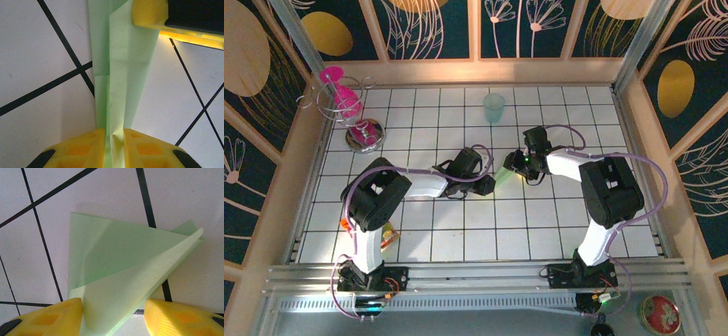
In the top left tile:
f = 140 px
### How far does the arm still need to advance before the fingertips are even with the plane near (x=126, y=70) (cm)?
Around 2.7 centimeters forward.

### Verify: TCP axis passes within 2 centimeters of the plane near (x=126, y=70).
No.

